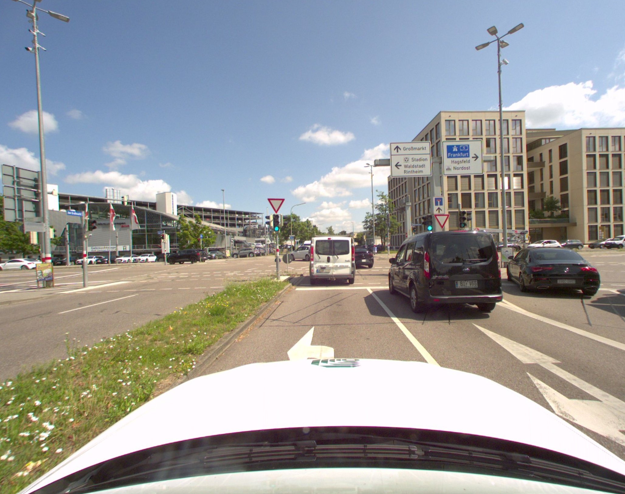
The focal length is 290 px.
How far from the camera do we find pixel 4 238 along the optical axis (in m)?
43.4

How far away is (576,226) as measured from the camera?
57.3 m

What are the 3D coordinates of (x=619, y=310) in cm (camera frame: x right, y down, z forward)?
(676, 139, 605)

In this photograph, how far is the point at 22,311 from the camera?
8545 millimetres

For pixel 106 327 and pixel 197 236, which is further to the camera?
pixel 197 236

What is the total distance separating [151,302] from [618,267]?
73.2 ft

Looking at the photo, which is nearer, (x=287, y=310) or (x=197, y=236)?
(x=287, y=310)

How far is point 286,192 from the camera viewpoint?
1450cm

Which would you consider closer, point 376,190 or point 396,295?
point 396,295

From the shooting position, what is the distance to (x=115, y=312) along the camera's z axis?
7.69 metres

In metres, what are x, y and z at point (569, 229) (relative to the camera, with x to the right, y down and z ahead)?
(54.48, -3.59, 58.83)

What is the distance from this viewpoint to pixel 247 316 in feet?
20.0

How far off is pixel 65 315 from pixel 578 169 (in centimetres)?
7937

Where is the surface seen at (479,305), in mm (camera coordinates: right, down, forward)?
(3817, 1312, 6485)

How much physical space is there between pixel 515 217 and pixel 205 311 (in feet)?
211

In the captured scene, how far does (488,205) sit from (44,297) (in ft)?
205

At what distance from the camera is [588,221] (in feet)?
180

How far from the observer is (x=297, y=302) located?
8286 mm

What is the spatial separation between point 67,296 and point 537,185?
85.8m

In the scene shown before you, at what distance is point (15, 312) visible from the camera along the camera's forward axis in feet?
28.2

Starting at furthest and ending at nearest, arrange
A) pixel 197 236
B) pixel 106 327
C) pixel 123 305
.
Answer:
pixel 197 236
pixel 123 305
pixel 106 327

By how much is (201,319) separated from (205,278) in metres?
12.2

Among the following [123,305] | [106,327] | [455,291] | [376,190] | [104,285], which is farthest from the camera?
[376,190]
